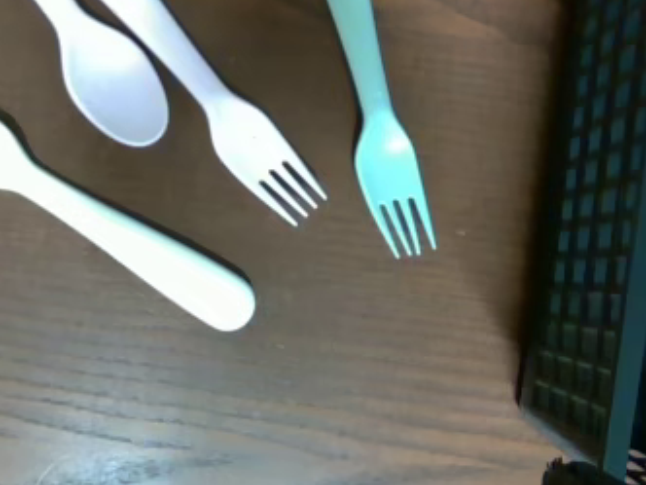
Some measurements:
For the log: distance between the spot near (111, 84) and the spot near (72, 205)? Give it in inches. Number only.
2.0
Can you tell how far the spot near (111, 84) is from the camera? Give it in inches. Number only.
9.5
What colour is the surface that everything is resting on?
Brown
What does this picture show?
Several pieces of plastic cutlery lie on a brown wood-grain surface, with part of a dark basket-like object with a grid of holes at the right.
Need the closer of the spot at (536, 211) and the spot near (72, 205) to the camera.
spot near (72, 205)
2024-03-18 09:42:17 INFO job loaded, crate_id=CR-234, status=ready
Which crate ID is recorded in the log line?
The recorded crate ID is CR-234.
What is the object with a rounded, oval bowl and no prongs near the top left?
It is a white plastic spoon.
